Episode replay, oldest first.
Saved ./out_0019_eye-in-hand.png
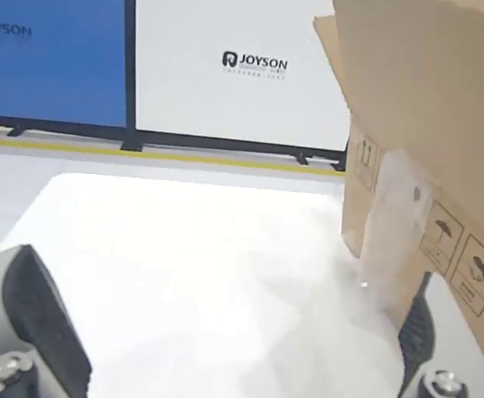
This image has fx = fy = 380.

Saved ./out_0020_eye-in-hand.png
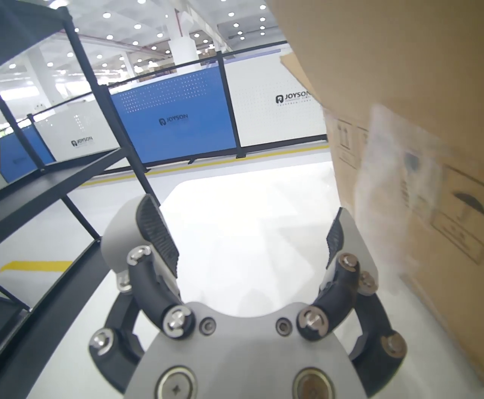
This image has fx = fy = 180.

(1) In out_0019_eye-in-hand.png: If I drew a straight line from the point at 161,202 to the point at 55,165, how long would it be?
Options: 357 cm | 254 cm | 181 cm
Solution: 181 cm
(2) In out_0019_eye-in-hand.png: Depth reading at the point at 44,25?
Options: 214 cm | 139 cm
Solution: 214 cm
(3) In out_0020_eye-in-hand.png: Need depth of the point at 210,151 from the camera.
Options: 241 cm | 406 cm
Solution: 241 cm
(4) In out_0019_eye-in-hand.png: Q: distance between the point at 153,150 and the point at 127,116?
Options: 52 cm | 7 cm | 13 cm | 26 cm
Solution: 26 cm
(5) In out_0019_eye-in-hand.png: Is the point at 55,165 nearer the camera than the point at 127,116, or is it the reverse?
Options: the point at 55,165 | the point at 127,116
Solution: the point at 55,165
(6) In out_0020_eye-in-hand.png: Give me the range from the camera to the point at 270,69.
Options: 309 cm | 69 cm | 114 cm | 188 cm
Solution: 188 cm
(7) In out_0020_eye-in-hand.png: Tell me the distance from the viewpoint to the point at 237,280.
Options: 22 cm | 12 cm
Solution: 22 cm
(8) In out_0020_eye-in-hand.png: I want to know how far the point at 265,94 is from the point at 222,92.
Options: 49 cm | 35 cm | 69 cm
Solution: 49 cm
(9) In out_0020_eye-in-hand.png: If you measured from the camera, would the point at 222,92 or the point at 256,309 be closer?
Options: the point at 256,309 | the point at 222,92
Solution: the point at 256,309
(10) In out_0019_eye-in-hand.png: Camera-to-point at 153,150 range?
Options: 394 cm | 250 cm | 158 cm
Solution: 250 cm
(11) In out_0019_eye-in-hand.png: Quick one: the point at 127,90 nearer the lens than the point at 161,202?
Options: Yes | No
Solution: No
